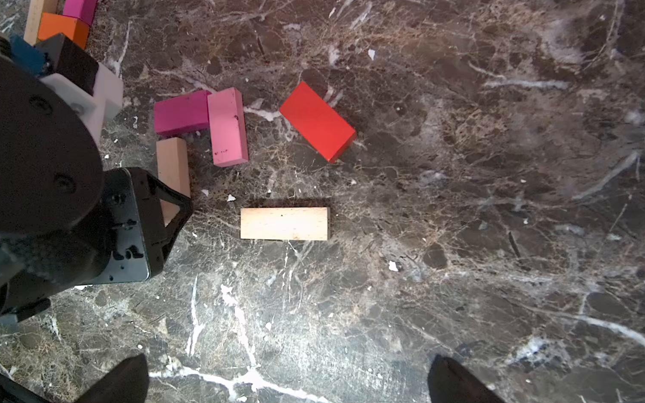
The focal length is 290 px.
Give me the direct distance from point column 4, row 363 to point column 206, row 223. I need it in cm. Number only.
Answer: 34.0
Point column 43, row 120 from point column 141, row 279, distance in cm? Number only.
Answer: 10.9
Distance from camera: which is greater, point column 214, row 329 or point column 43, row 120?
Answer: point column 214, row 329
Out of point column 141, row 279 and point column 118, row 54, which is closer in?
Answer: point column 141, row 279
